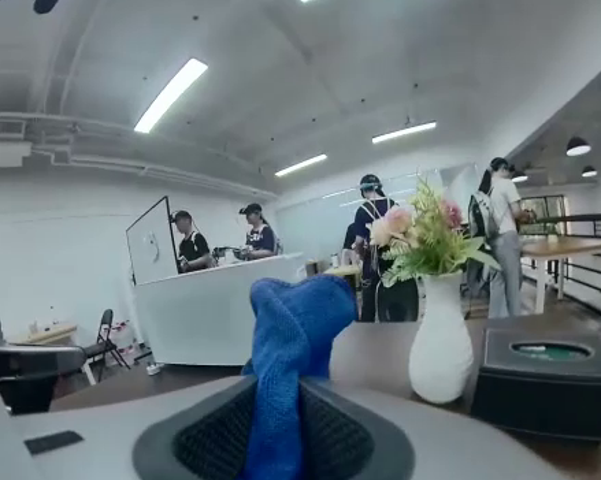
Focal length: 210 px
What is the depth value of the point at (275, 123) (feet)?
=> 13.7
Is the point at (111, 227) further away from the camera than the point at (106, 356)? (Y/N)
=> Y.
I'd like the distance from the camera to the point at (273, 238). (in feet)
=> 7.9
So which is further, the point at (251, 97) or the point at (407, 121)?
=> point at (407, 121)
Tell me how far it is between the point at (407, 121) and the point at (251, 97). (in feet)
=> 11.4
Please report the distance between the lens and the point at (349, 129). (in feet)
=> 15.5
